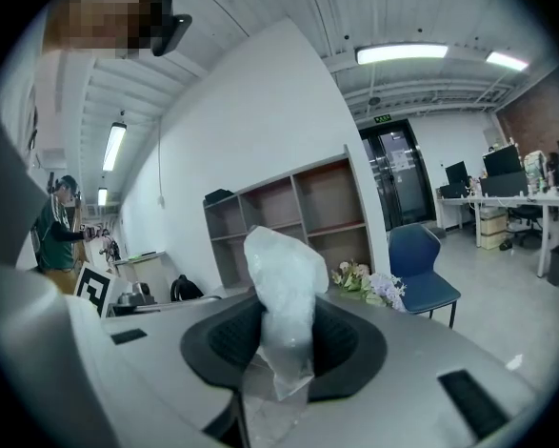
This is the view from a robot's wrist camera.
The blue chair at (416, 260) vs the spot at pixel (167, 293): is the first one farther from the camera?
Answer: No
